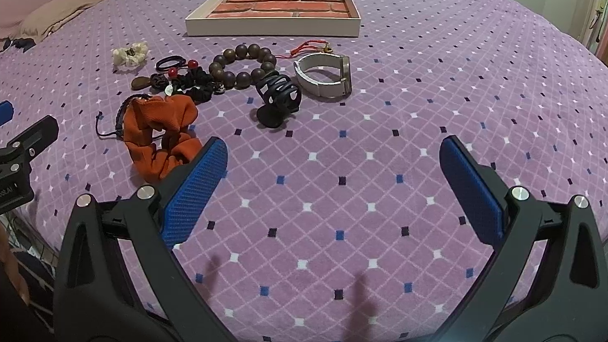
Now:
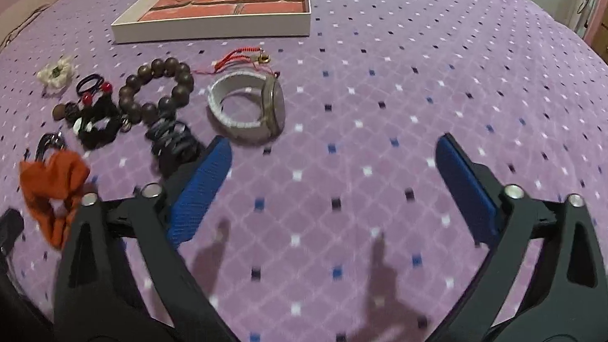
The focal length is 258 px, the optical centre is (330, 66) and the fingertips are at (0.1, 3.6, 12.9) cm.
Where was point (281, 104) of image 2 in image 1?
[351, 74]
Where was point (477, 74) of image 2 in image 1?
[487, 65]
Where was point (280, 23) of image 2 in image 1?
[336, 25]
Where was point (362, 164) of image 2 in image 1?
[409, 111]
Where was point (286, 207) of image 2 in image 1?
[362, 135]
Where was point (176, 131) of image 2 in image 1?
[285, 80]
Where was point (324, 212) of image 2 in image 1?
[388, 138]
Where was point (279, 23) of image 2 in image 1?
[335, 25]
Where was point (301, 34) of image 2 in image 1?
[352, 35]
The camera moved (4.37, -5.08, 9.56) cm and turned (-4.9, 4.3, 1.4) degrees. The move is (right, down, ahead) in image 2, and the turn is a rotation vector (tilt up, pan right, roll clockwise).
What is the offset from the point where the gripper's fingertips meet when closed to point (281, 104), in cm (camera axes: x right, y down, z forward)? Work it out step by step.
Match in image 1: (351, 74)
Lens distortion: small
With the camera's turn undone = (351, 74) rotated by (4.9, -4.3, -1.4) degrees = (332, 52)
Disparity in y = 52 - 104 = -52 px
Pixels from centre = 52 - 66 = -14 px
Depth = (focal length · move down - pixels from centre · move ahead) / disparity = (258 · (-5.08) - (-14) · 9.56) / (-52) = (-1310.64 - (-133.84)) / (-52) = -1176.8 / (-52) = 22.6 cm
Right of the camera = (x - centre x) · depth / focal length = (281 - 330) · 22.6 / 258 = -4.3 cm
Down from the camera = (y - centre y) · depth / focal length = (104 - 66) · 22.6 / 258 = 3.3 cm
From the fingertips = (right, down, depth) - fingertips = (-4.3, 3.3, 22.6) - (0.1, 3.6, 12.9) = (-4.4, -0.3, 9.7) cm
Would the fingertips close on that exact spot? no
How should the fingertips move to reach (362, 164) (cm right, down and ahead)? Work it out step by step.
Match in image 1: (409, 111)
Lens distortion: small
With the camera's turn undone = (409, 111) rotated by (4.9, -4.3, -1.4) degrees = (388, 86)
Disparity in y = 86 - 164 = -78 px
Pixels from centre = 86 - 66 = 20 px
Depth = (focal length · move down - pixels from centre · move ahead) / disparity = (258 · (-5.08) - 20 · 9.56) / (-78) = (-1310.64 - 191.2) / (-78) = -1501.84 / (-78) = 19.3 cm
Right of the camera ≈ 2.5 cm
Down from the camera ≈ 7.7 cm
From the fingertips = (right, down, depth) - fingertips = (2.5, 7.7, 19.3) - (0.1, 3.6, 12.9) = (2.4, 4.1, 6.4) cm
Would the fingertips close on that exact spot? no
